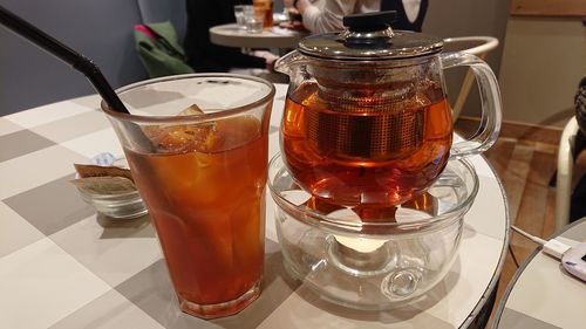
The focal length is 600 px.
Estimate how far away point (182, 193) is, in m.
0.372
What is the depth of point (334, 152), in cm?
41.3
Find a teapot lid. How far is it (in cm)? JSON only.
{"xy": [370, 40], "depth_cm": 38.7}
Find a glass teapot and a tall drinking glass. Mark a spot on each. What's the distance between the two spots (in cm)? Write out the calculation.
Glass teapot: pixel (376, 112), depth: about 40.0 cm
Tall drinking glass: pixel (203, 182), depth: about 37.2 cm
Offset across the image: about 12.0 cm
Depth offset = 40.0 - 37.2 = 2.8 cm
Distance = sqrt(offset across the image^2 + depth offset^2) = sqrt(12.0^2 + 2.8^2) = 12.3 cm
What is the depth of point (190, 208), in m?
0.375
